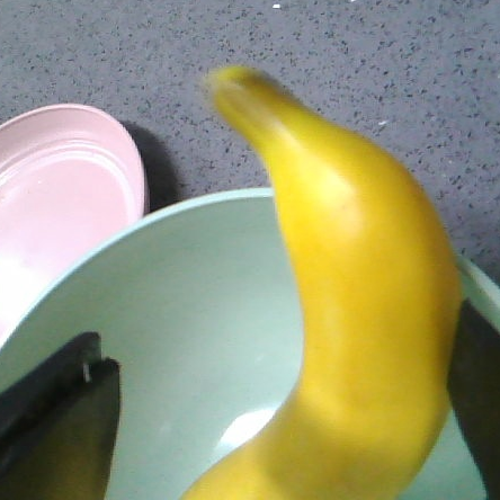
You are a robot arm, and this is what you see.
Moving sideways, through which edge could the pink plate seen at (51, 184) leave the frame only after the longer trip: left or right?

Right.

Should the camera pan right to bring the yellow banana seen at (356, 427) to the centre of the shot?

Yes.

